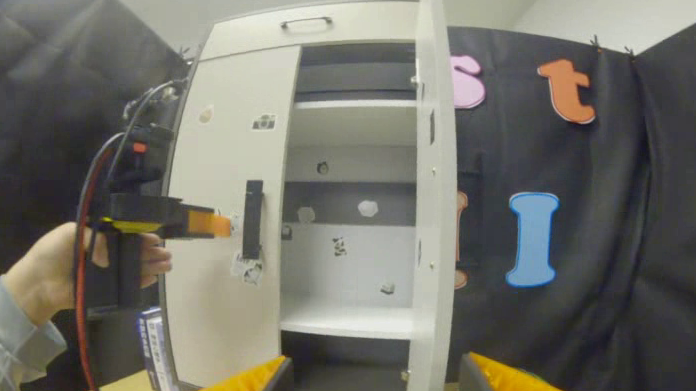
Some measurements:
Which is closer: the white shoe cabinet located at (255, 25), the black vertical handle located at (252, 217)?
The black vertical handle
Please tell me the depth of the surface at (266, 280) as seen from the camera.
519 mm
is the camera less than 900 mm away from the small blue-and-white box located at (154, 349)
True or false?
True
quick q: the surface at (484, 219) under 1000 mm from the cam? True or false?
True
The surface at (318, 165) is how far from the camera?
835 mm
Tell me which of the surface at (409, 236) and the surface at (249, 380) sits nearer to the lens.
The surface at (249, 380)
